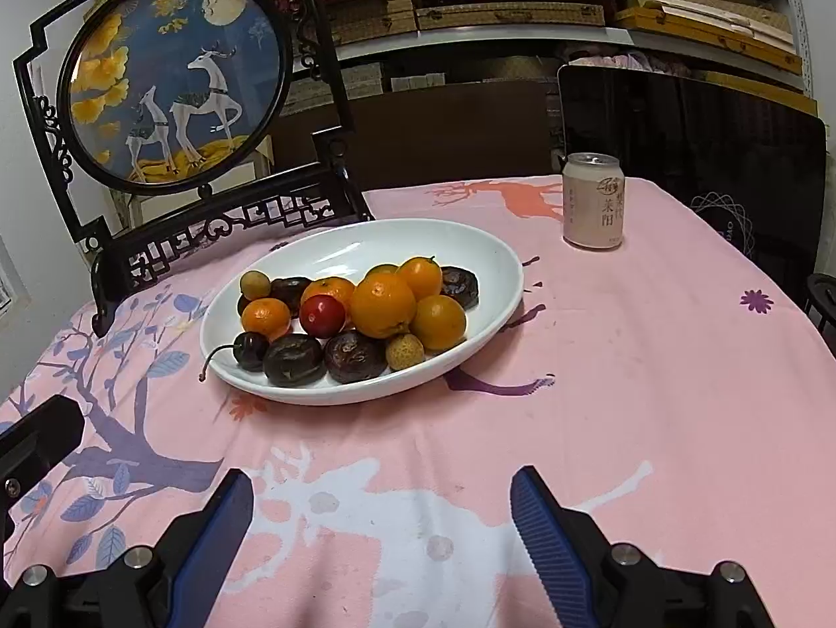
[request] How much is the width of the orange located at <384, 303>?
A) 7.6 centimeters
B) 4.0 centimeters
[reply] B)
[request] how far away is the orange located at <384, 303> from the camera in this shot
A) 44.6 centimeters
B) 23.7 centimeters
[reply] B)
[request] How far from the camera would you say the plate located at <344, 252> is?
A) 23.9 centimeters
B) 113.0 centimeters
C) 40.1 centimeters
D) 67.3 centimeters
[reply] C)
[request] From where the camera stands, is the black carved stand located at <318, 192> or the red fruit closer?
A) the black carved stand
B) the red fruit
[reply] B)
